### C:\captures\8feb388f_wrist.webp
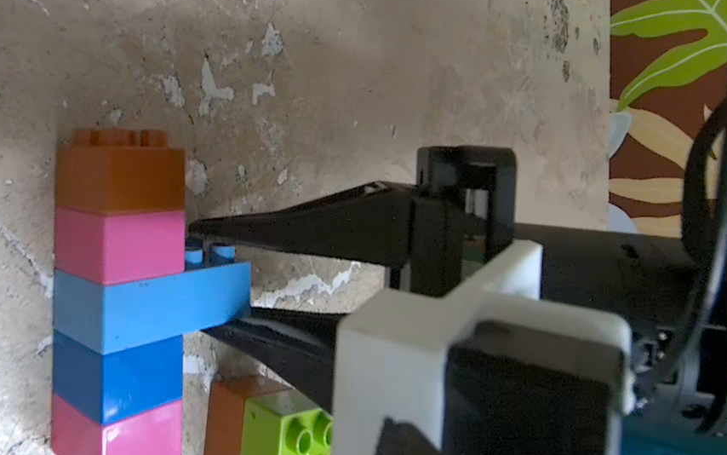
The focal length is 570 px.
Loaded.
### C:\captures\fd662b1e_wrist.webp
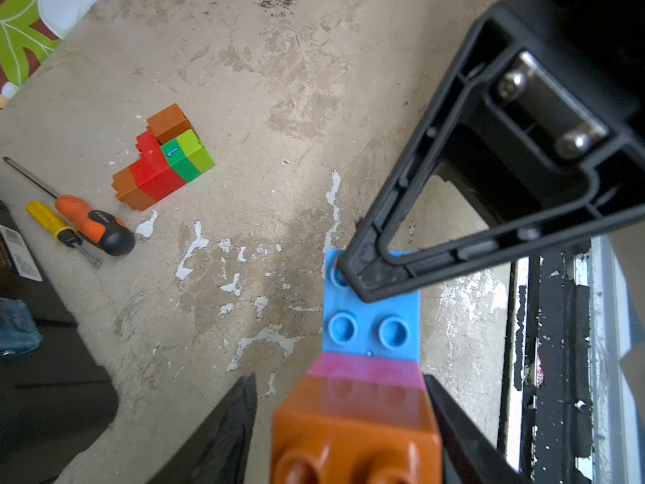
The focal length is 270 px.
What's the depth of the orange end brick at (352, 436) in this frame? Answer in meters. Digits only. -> 0.056
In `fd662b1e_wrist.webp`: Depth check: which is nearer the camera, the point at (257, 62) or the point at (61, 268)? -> point at (61, 268)
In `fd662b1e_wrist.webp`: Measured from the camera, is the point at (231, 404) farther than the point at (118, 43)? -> no
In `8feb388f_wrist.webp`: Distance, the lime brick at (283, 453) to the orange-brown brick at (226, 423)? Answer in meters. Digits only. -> 0.028
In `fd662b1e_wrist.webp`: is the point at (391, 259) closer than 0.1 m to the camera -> yes
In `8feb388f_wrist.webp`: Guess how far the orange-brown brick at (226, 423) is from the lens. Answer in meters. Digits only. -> 0.240
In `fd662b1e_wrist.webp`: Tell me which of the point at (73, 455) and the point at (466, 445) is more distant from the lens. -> point at (73, 455)
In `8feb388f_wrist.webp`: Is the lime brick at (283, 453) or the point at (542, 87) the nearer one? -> lime brick at (283, 453)
